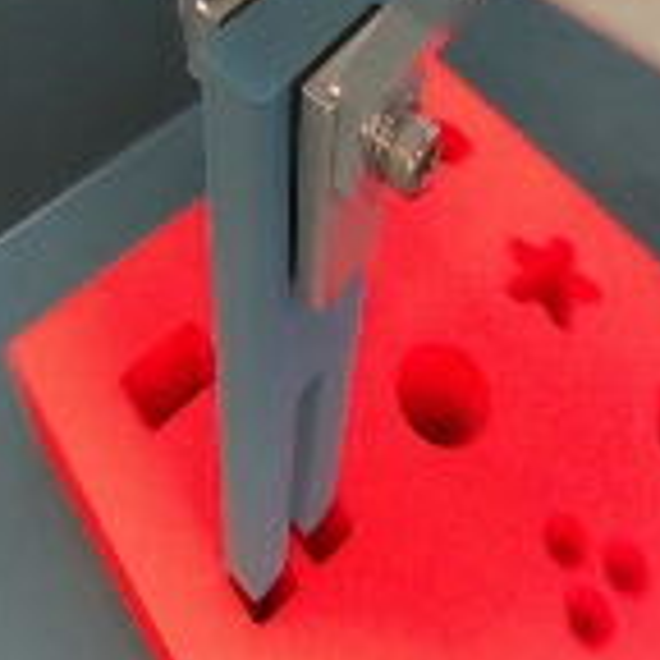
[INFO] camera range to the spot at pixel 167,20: 0.379 meters
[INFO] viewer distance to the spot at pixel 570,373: 0.282 meters
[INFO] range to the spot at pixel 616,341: 0.291 meters
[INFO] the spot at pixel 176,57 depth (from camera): 0.391 meters
